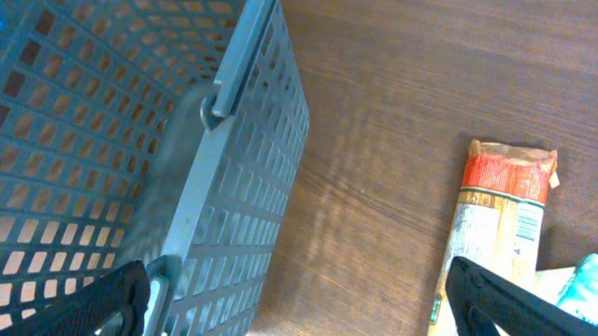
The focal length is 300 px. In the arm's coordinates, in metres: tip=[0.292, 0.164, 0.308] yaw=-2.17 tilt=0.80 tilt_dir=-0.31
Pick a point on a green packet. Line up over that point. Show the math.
Green packet: pixel (577, 301)
Where the gripper would land: (367, 267)
Offset right in the picture ≈ 0.202 m
Offset up in the picture ≈ -0.030 m
Picture right, in the arm's axes = (cos(yaw), sin(yaw)) = (cos(-2.17), sin(-2.17)) = (-0.564, -0.826)
Picture up, in the arm's axes = (-sin(yaw), cos(yaw)) = (0.826, -0.564)
Move = offset right × picture right + offset up × picture up = 0.202 × (-0.564, -0.826) + (-0.030) × (0.826, -0.564) = (-0.139, -0.150) m
New position = tip + move = (0.292, 0.164) + (-0.139, -0.150) = (0.153, 0.014) m
Distance to move = √((-0.139)² + (-0.150)²) = 0.205 m
Already lined up (within 0.02 m)? 0.205 ≥ 0.02, so no
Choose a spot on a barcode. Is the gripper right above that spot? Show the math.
Barcode: pixel (530, 213)
Where the gripper would land: (367, 267)
Offset right in the picture ≈ 0.180 m
Offset up in the picture ≈ 0.057 m
Picture right, in the arm's axes = (cos(yaw), sin(yaw)) = (cos(-2.17), sin(-2.17)) = (-0.564, -0.826)
Picture up, in the arm's axes = (-sin(yaw), cos(yaw)) = (0.826, -0.564)
Move = offset right × picture right + offset up × picture up = 0.180 × (-0.564, -0.826) + 0.057 × (0.826, -0.564) = (-0.054, -0.181) m
New position = tip + move = (0.292, 0.164) + (-0.054, -0.181) = (0.238, -0.017) m
Distance to move = √((-0.054)² + (-0.181)²) = 0.189 m
Lined up (within 0.02 m)? 0.189 ≥ 0.02, so no
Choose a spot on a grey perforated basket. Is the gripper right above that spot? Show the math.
Grey perforated basket: pixel (132, 186)
Where the gripper would land: (367, 267)
Offset right in the picture ≈ -0.330 m
Offset up in the picture ≈ 0.110 m
Picture right, in the arm's axes = (cos(yaw), sin(yaw)) = (cos(-2.17), sin(-2.17)) = (-0.564, -0.826)
Picture up, in the arm's axes = (-sin(yaw), cos(yaw)) = (0.826, -0.564)
Move = offset right × picture right + offset up × picture up = -0.330 × (-0.564, -0.826) + 0.110 × (0.826, -0.564) = (0.277, 0.211) m
New position = tip + move = (0.292, 0.164) + (0.277, 0.211) = (0.569, 0.375) m
Distance to move = √(0.277² + 0.211²) = 0.348 m
Lined up (within 0.02 m)? 0.348 ≥ 0.02, so no
